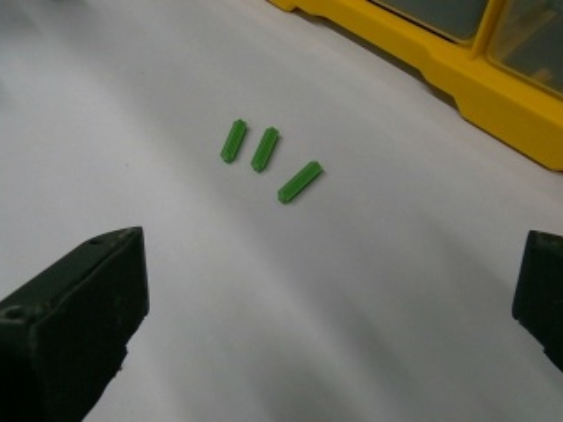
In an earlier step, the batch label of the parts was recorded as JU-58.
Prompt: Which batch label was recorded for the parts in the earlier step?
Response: Batch label JU-58

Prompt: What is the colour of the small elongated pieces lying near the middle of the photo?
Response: The small elongated pieces are green.

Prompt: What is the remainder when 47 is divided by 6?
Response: The remainder is 5

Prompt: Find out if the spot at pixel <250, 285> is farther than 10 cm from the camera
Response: Yes.

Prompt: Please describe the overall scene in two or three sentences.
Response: Three small green ribbed pieces lie on a plain, pale surface. Part of a yellow-framed object with see-through panels is visible at the top right. Dark gripper fingers appear at the left and right edges of the photo.

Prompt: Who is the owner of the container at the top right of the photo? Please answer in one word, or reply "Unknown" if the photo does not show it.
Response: Unknown

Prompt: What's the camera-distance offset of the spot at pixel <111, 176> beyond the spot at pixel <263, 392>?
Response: 6.2 cm.

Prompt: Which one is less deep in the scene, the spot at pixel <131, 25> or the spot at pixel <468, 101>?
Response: The spot at pixel <468, 101>.

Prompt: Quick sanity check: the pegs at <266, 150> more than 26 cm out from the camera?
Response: No.

